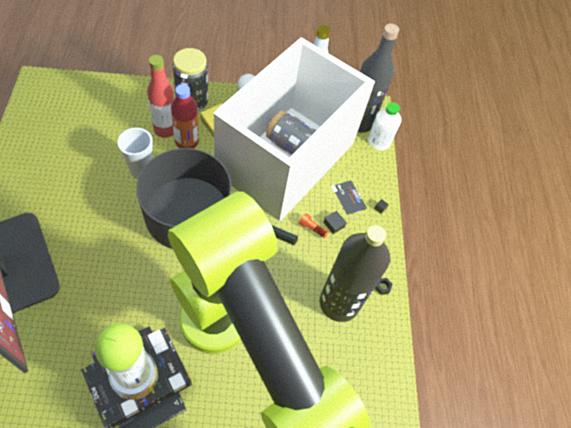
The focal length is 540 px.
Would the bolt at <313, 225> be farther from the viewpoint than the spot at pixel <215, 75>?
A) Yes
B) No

B)

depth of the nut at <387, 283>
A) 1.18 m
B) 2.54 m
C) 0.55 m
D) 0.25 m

A)

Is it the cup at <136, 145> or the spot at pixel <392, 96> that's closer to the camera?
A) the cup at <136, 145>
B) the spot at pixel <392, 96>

A)

